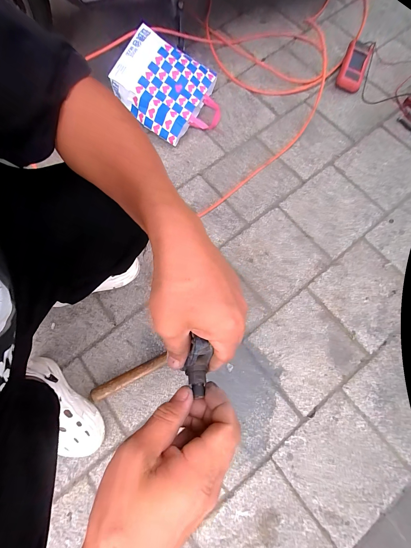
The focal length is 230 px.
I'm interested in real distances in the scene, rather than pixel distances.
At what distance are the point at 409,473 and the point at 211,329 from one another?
74.1cm

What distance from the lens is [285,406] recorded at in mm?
601

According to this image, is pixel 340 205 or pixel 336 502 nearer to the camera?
pixel 336 502

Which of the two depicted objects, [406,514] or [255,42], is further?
[255,42]

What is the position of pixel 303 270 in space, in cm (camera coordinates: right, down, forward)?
(29.6, -1.1, 69.6)

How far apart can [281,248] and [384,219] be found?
34.7cm

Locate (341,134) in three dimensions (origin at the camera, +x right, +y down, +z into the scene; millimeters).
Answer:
(493, -506, 833)

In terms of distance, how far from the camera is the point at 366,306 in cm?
66.0

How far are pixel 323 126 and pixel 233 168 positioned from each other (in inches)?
15.30

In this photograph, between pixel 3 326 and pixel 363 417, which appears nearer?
pixel 3 326

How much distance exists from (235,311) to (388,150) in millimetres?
993

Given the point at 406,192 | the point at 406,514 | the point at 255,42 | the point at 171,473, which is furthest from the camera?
the point at 255,42

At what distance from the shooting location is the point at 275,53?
0.968 m

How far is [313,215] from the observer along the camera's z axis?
0.743m

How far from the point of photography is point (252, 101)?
884mm

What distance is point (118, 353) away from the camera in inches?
25.40

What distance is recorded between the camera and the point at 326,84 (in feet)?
2.969

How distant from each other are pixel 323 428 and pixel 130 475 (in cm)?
59.6

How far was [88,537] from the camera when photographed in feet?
0.515

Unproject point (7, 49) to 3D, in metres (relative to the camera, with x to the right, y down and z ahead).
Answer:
(-0.154, -0.174, 0.178)

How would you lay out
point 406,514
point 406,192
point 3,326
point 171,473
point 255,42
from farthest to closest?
1. point 255,42
2. point 406,192
3. point 406,514
4. point 3,326
5. point 171,473

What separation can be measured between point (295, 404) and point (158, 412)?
52.6 cm

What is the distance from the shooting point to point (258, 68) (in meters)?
0.892
